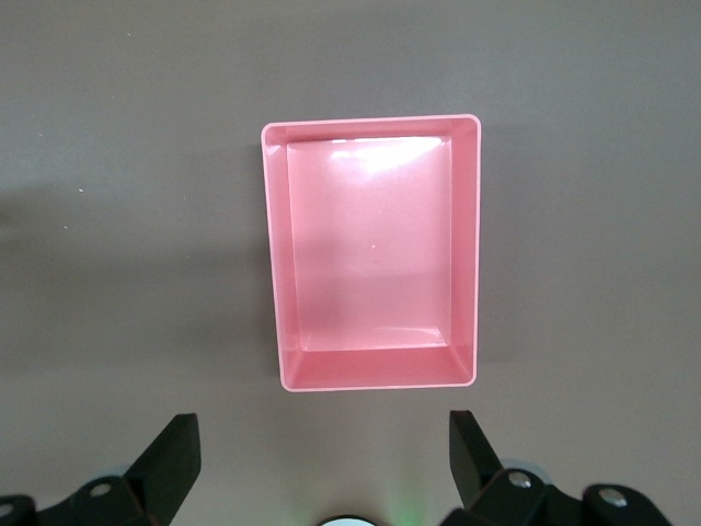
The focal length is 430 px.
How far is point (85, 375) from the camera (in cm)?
63.5
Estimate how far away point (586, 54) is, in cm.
52.9
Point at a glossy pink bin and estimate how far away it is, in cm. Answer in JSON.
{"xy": [374, 197], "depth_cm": 57.3}
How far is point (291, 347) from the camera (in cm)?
57.1
